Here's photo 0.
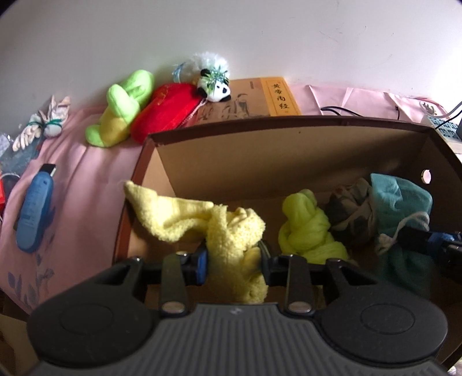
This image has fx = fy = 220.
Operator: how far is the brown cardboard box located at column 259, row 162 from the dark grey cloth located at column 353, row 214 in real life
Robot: around 4.2 inches
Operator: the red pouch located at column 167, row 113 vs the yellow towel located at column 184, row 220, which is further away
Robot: the red pouch
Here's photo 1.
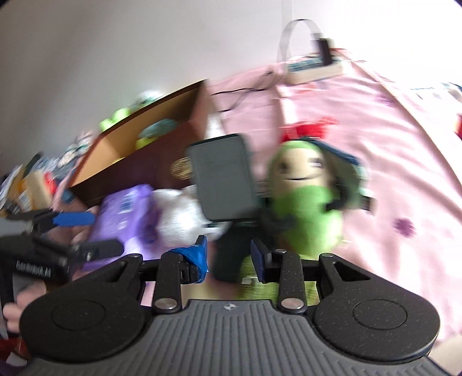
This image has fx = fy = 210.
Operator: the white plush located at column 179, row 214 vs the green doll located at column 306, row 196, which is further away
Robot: the white plush
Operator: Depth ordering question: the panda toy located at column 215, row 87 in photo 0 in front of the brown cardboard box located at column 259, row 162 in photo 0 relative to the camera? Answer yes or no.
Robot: no
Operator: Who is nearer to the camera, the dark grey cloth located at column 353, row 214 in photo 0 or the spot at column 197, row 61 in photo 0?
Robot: the dark grey cloth located at column 353, row 214 in photo 0
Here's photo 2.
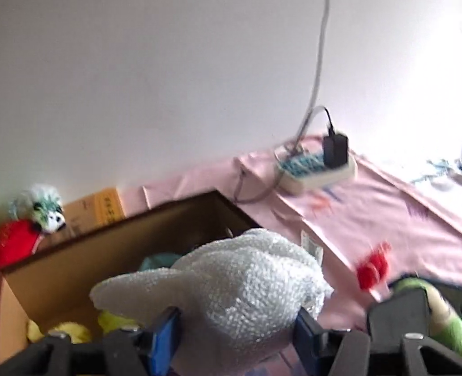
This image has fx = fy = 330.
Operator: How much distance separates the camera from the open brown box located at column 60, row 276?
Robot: around 15.2 inches
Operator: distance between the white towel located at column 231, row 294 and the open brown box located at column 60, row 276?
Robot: around 14.0 inches
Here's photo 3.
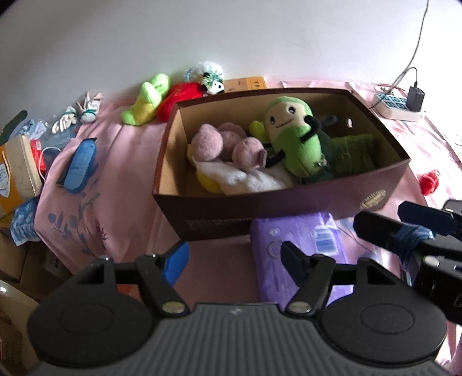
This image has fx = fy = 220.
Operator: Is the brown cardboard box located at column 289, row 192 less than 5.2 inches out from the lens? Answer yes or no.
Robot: no
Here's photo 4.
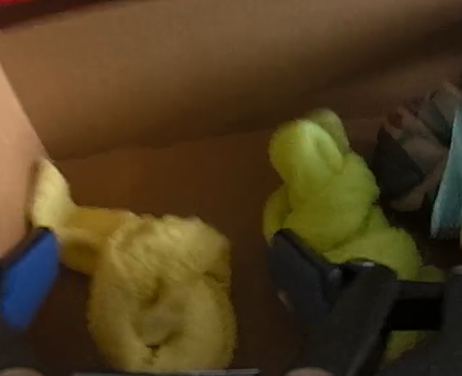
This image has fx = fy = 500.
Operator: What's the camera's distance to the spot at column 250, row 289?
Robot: around 8.6 inches
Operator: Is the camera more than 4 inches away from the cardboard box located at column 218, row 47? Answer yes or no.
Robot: yes
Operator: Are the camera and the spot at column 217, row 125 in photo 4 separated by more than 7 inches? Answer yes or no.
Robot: yes
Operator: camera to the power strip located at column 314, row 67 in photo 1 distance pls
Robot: around 17.6 inches
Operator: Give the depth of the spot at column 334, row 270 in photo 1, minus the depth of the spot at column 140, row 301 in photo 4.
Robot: -4.2 inches
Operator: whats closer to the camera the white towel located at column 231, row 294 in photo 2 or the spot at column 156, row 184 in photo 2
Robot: the white towel located at column 231, row 294 in photo 2
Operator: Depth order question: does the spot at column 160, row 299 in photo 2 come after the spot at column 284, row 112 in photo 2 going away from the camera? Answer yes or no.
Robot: no
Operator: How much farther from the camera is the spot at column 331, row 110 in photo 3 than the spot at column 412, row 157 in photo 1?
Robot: 5.9 inches
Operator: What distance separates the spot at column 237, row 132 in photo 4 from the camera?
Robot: around 10.2 inches
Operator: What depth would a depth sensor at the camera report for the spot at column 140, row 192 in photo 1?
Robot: around 12.6 inches
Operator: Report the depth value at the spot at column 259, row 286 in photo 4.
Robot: around 8.7 inches
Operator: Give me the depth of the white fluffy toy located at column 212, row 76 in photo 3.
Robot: around 21.0 inches
